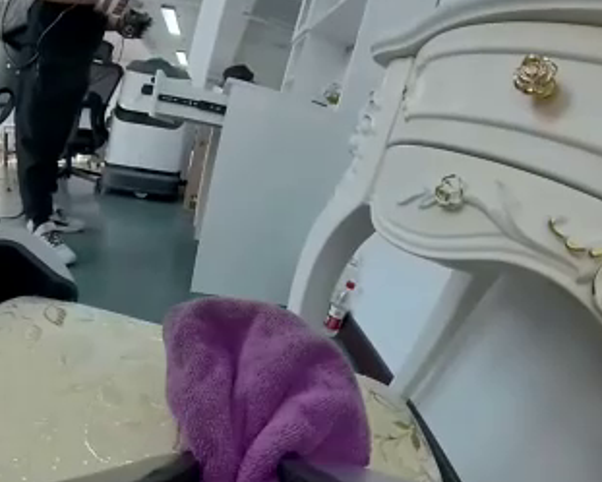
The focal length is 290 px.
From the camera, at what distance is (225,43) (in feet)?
11.499

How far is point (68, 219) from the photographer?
1314 mm

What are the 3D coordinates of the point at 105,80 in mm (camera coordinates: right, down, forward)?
(-1352, -1273, 1819)

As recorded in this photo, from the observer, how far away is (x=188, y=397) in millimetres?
94

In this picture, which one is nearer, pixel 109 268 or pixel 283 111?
pixel 283 111

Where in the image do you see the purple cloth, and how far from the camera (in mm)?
(248, 397), 99 mm

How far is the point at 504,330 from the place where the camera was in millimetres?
545

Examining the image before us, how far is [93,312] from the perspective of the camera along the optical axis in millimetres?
169

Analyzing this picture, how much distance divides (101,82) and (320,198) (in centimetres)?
196.2

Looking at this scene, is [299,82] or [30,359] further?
[299,82]

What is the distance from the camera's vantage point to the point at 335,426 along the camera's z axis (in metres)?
0.103

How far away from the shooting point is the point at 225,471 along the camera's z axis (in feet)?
0.261

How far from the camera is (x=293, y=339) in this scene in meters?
0.119

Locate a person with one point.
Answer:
[70, 30]

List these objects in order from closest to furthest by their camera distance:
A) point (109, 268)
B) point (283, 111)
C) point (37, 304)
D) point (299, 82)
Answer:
point (37, 304) < point (283, 111) < point (109, 268) < point (299, 82)

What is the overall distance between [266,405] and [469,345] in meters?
0.657

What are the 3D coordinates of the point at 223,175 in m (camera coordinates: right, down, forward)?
(-0.248, -0.223, 0.957)

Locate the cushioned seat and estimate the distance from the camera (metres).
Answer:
[24, 397], 0.086 metres

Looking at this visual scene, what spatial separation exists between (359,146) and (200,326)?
376 millimetres

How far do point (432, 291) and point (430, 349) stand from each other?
20.0 cm
